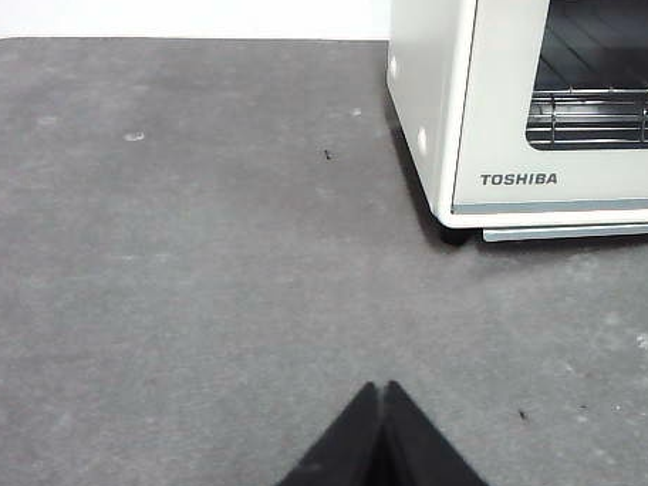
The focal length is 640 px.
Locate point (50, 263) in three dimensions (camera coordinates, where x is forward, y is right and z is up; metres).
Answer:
(0.363, -0.146, -0.011)

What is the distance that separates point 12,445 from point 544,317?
0.243 m

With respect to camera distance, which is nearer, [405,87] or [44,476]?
[44,476]

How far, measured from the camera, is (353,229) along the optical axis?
0.390 meters

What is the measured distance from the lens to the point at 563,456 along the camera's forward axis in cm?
25.1

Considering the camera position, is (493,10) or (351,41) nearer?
(493,10)

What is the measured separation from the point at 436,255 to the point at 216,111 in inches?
10.05

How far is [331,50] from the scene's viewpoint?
677 millimetres

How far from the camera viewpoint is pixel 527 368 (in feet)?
0.957

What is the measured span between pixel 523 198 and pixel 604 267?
6.8cm

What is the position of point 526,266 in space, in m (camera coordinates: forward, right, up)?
(0.358, 0.115, -0.013)

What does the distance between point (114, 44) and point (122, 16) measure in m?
0.030

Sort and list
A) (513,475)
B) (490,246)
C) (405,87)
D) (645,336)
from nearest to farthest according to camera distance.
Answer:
1. (513,475)
2. (645,336)
3. (490,246)
4. (405,87)

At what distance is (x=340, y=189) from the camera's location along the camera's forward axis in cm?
43.1

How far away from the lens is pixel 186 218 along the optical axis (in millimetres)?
402

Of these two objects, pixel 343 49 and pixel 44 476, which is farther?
pixel 343 49

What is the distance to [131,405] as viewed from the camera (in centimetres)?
27.8

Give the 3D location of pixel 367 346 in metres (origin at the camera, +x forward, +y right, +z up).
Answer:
(0.305, 0.021, -0.049)

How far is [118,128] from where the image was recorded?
1.670 feet

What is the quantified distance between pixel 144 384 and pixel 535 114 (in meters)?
0.221

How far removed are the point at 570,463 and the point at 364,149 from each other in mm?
289

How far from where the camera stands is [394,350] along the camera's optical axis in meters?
0.303

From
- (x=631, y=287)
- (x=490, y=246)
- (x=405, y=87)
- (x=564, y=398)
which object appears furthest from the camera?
(x=405, y=87)
